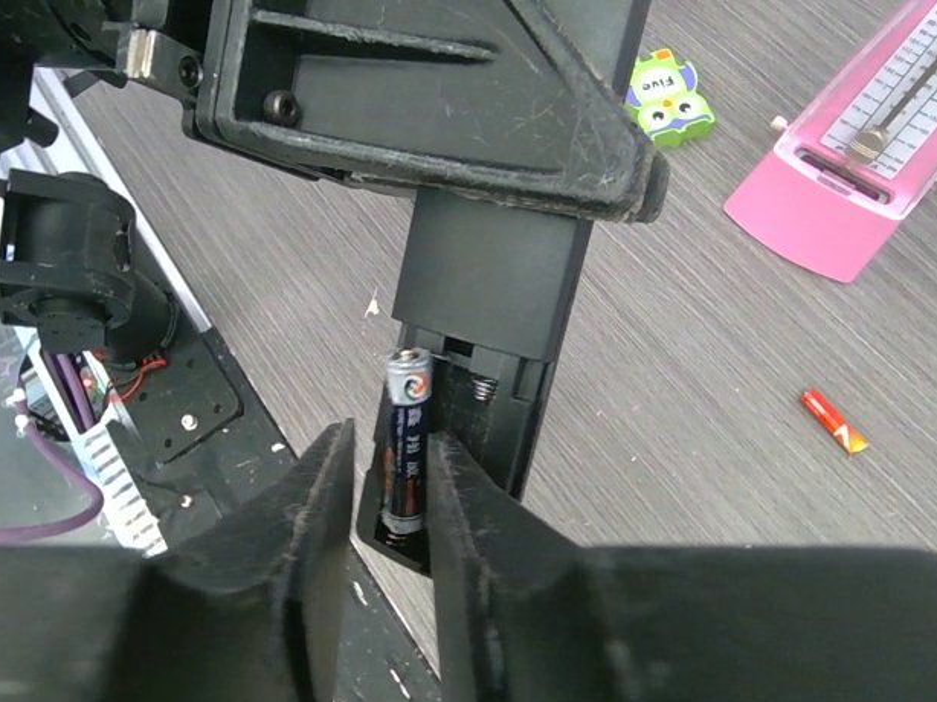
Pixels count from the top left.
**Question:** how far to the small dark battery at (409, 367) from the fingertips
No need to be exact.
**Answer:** 2 cm.

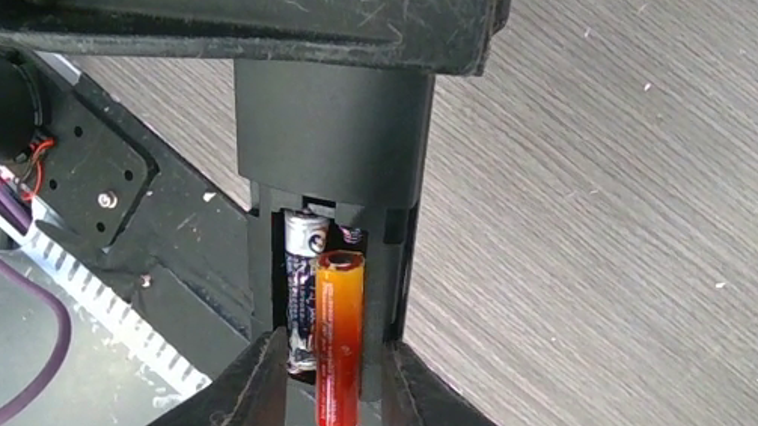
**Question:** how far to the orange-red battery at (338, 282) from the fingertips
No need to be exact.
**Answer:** 2 cm.

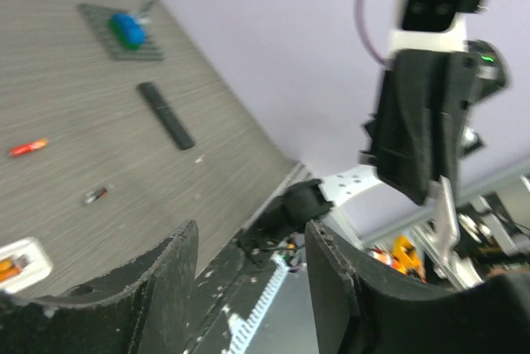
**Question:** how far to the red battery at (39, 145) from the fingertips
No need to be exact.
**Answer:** 40 cm.

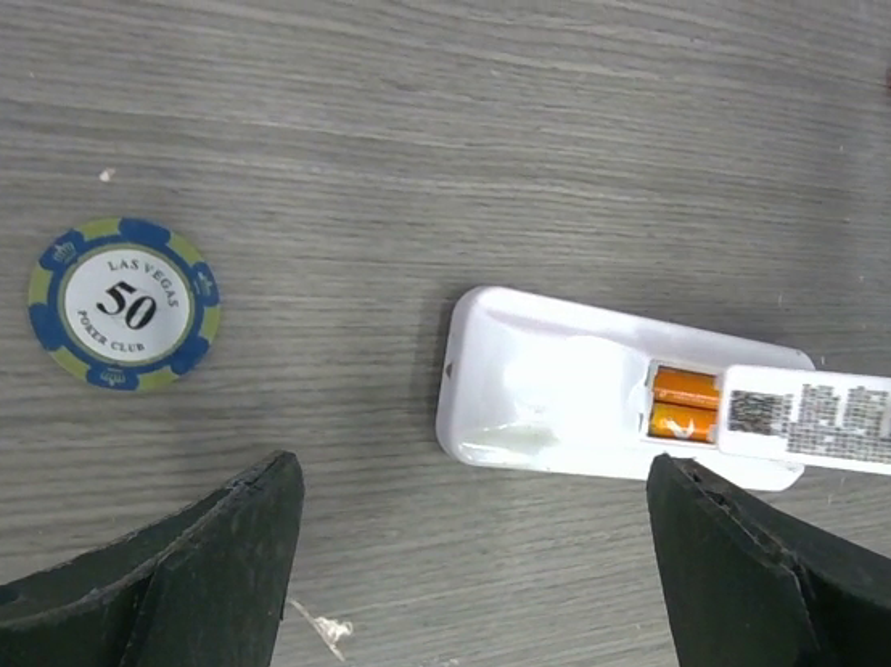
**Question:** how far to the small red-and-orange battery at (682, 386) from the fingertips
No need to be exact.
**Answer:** 8 cm.

